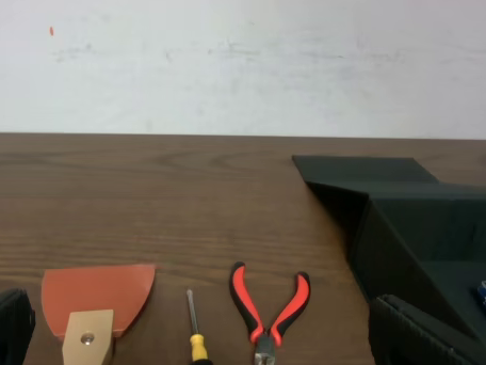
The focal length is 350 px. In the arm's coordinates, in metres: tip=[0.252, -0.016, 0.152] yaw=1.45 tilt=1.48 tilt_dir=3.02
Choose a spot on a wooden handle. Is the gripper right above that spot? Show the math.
Wooden handle: at (87, 343)
Where the gripper would land: below the image
Gap right in the image: about -0.080 m
Gap up in the image: about 0.094 m
Image right, in the arm's axes = (cos(yaw), sin(yaw)) = (cos(1.45), sin(1.45)) = (0.121, 0.993)
Image up, in the arm's axes = (-sin(yaw), cos(yaw)) = (-0.993, 0.121)
Move = gap right * image right + gap up * image up = -0.080 * (0.121, 0.993) + 0.094 * (-0.993, 0.121) = (-0.103, -0.068) m
Target = tip + move = (0.252, -0.016) + (-0.103, -0.068) = (0.149, -0.084) m
Distance to move = sqrt((-0.103)^2 + (-0.068)^2) = 0.123 m
Lined up (within 0.02 m)? 0.123 >= 0.02, so no
